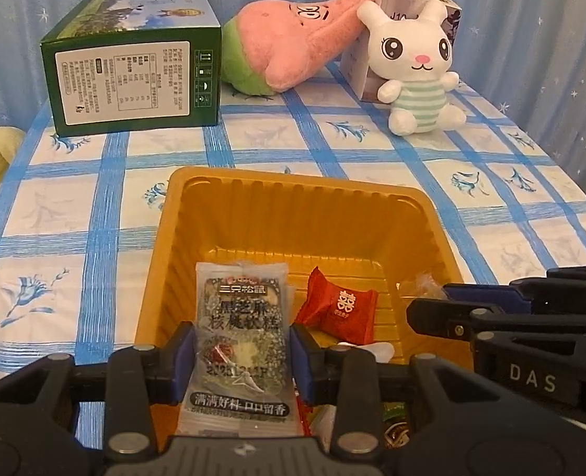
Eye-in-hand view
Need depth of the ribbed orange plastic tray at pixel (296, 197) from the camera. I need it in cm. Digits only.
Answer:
30.9
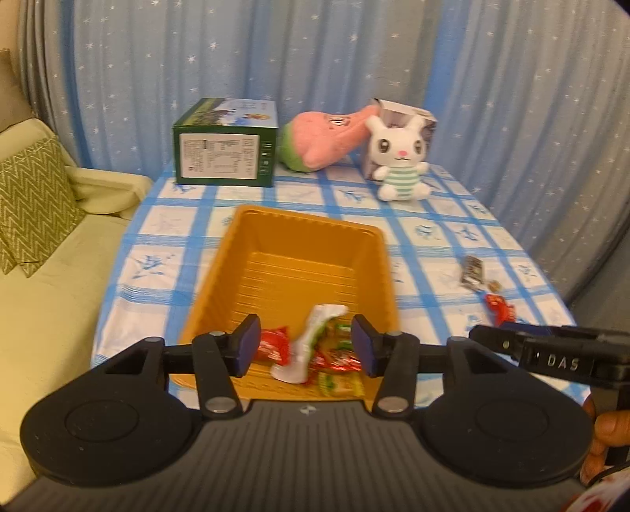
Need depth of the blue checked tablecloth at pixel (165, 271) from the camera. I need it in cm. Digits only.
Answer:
38.1
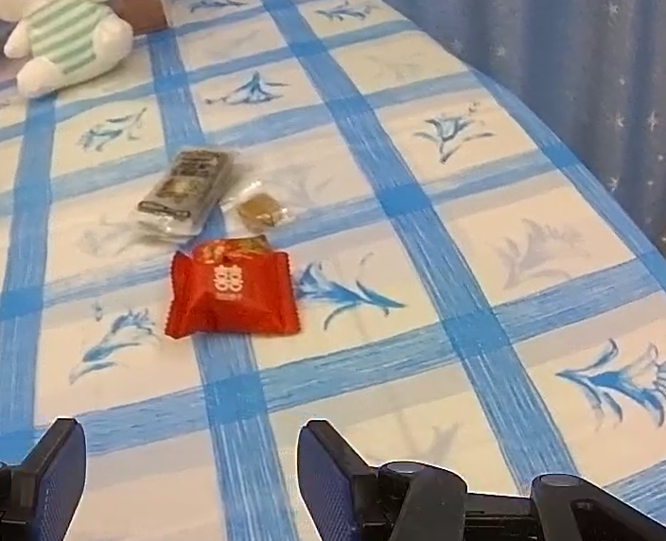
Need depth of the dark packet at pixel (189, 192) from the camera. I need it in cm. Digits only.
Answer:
42.7
